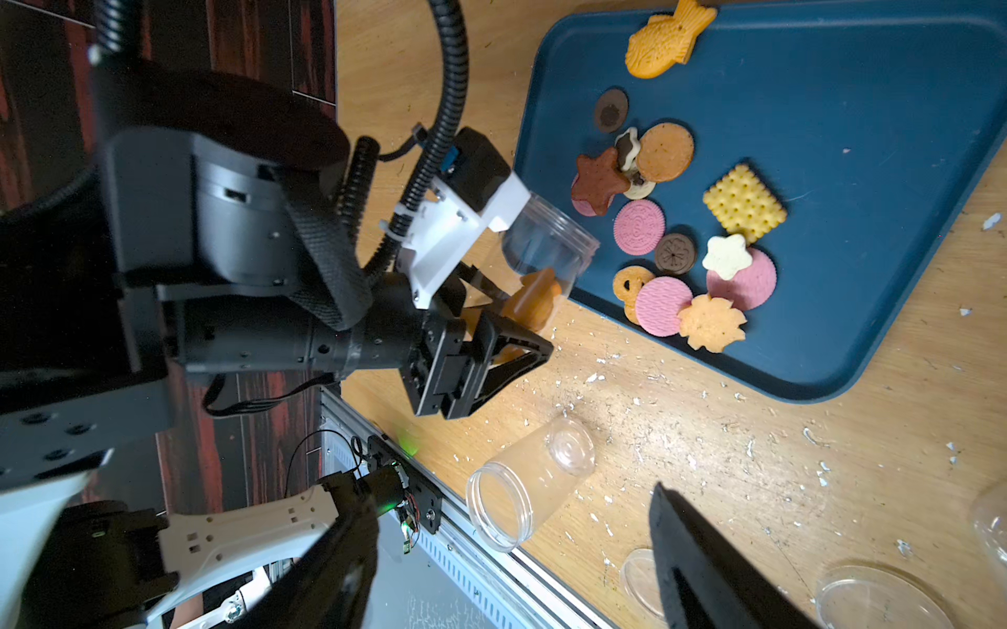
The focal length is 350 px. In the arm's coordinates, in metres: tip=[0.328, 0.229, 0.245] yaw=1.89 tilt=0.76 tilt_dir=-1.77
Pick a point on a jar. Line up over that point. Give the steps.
Jar: at (548, 243)
Going straight down, the gripper lands at: (703, 357)
Gap right in the picture ≈ -0.073 m
Gap up in the picture ≈ 0.077 m
Picture right, in the arm's axes = (cos(yaw), sin(yaw)) = (cos(1.89), sin(1.89)) = (-0.314, 0.949)
Picture up, in the arm's axes = (-sin(yaw), cos(yaw)) = (-0.949, -0.314)
Move = gap right × picture right + gap up × picture up = -0.073 × (-0.314, 0.949) + 0.077 × (-0.949, -0.314) = (-0.050, -0.093) m
New position = tip + move = (0.328, 0.229) + (-0.050, -0.093) = (0.278, 0.136) m
Length of the move = √((-0.050)² + (-0.093)²) = 0.106 m
Already lined up (within 0.02 m)? 0.106 ≥ 0.02, so no
